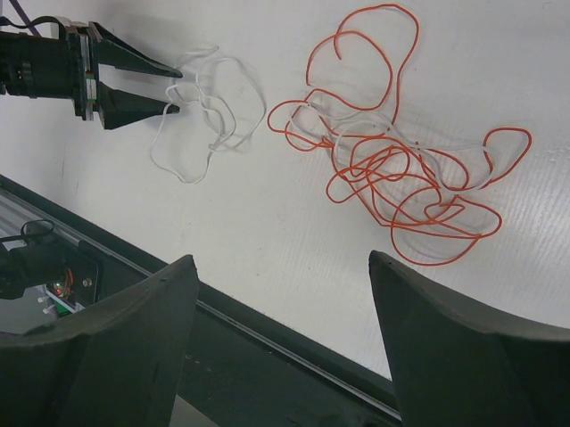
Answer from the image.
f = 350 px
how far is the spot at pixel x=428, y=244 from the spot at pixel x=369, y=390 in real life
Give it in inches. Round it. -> 6
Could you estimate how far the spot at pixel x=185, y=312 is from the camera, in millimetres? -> 129
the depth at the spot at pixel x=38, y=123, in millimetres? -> 559
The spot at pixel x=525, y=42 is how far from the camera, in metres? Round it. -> 0.25
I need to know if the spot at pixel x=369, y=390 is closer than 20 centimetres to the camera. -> No.
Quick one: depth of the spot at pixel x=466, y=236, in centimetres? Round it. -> 28
